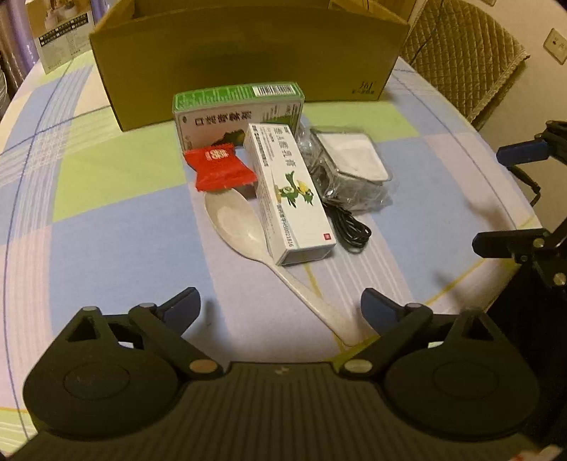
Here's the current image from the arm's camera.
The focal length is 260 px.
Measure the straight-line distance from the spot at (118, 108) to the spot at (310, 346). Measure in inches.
11.2
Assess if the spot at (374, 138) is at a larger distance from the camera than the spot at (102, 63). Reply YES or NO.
YES
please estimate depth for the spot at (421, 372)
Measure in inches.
2.1
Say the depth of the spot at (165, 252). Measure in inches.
7.5
